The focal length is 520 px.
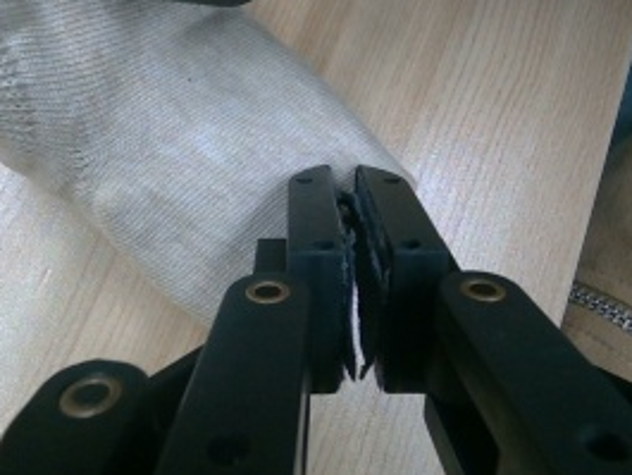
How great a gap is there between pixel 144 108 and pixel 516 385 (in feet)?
0.239

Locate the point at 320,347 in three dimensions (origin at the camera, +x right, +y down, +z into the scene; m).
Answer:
(0.001, 0.014, 0.066)

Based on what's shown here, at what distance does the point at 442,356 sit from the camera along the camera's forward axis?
0.212 feet

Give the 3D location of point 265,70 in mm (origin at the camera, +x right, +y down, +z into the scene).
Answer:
(-9, -30, 93)

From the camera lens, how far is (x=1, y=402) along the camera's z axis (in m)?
0.108

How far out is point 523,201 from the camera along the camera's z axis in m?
0.140

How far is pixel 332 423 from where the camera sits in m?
0.123

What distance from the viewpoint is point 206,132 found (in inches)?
3.45

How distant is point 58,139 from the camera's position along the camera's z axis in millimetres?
83

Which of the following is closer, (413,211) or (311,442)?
(413,211)

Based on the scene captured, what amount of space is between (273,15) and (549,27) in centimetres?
8.1

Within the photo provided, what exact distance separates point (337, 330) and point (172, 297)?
0.134ft

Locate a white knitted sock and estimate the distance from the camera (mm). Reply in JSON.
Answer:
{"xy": [122, 137], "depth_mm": 85}

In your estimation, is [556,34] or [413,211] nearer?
[413,211]

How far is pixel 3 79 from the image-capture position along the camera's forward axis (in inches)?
3.00

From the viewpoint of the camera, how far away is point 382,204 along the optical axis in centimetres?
7.5

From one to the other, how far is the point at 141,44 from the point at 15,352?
0.070m

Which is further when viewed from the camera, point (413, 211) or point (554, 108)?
point (554, 108)
